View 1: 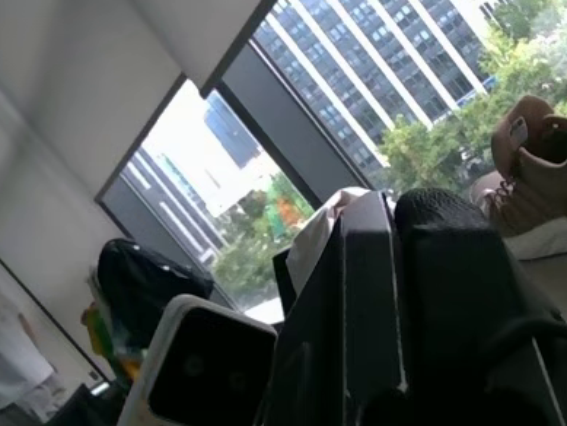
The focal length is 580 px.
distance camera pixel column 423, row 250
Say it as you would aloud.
seven centimetres
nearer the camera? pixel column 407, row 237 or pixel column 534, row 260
pixel column 407, row 237
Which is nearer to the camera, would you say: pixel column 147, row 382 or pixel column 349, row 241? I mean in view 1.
pixel column 349, row 241
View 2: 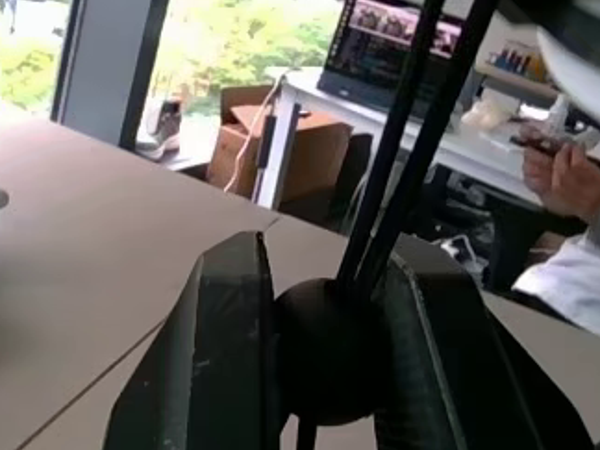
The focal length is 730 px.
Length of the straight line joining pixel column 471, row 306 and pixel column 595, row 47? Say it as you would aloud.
eight centimetres
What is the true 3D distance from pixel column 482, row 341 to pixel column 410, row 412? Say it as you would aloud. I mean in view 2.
one centimetre
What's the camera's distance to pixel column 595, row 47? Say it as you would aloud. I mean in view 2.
fourteen centimetres
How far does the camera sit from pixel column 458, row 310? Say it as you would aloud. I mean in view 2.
eight centimetres
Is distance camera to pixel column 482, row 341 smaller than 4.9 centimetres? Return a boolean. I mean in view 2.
false
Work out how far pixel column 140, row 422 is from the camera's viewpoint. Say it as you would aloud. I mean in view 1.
twenty-two centimetres
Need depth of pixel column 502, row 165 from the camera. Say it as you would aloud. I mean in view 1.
fifty centimetres
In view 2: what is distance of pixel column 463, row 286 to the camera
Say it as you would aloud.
eight centimetres
